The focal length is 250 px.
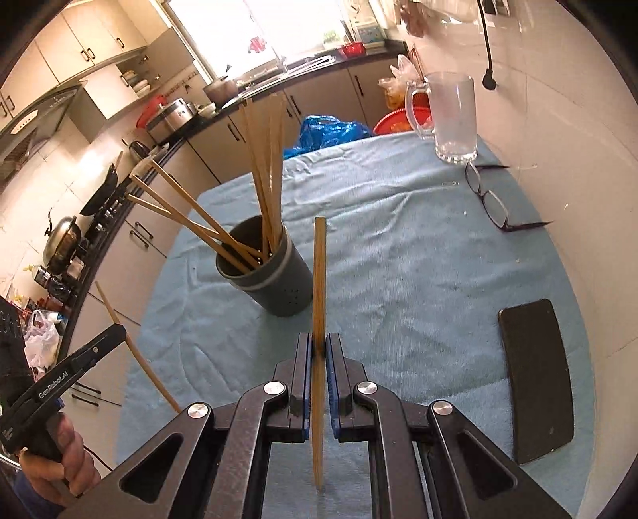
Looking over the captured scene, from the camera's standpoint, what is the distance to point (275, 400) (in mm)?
73

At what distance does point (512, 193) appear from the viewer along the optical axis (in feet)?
0.854

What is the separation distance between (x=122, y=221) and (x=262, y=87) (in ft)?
3.490

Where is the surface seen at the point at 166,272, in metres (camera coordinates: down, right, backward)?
(-0.008, -0.317, -0.459)

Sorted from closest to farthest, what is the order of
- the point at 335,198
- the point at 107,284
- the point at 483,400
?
1. the point at 483,400
2. the point at 335,198
3. the point at 107,284

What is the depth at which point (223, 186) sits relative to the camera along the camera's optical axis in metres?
0.574

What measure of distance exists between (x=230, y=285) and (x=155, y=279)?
0.927 m

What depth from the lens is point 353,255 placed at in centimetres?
30.9

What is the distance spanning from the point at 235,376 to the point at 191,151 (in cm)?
157.6

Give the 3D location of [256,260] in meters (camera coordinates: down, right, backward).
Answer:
(-0.018, -0.065, -0.268)

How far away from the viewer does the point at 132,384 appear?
32.6 centimetres

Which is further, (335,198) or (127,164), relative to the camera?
(127,164)

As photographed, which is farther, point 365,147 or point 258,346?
point 365,147

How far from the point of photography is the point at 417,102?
0.833m

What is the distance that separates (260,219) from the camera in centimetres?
25.6

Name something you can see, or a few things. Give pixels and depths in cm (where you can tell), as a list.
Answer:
- dark grey utensil holder [269,280]: 23.0 cm
- black phone [536,379]
- glass mug [455,120]

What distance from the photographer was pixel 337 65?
35.54 inches

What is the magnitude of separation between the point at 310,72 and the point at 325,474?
146.3 cm
